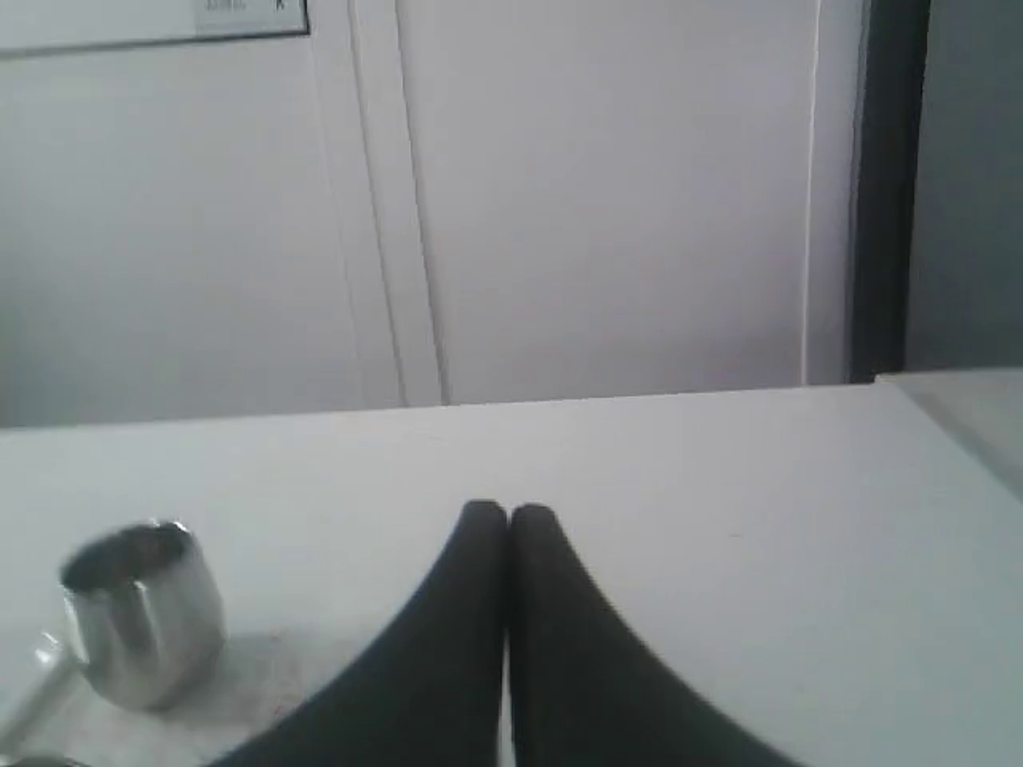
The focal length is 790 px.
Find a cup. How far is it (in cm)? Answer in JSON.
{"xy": [143, 633], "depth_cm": 40.1}
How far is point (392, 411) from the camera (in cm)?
79.5
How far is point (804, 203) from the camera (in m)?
1.106
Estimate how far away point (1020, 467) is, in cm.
58.2
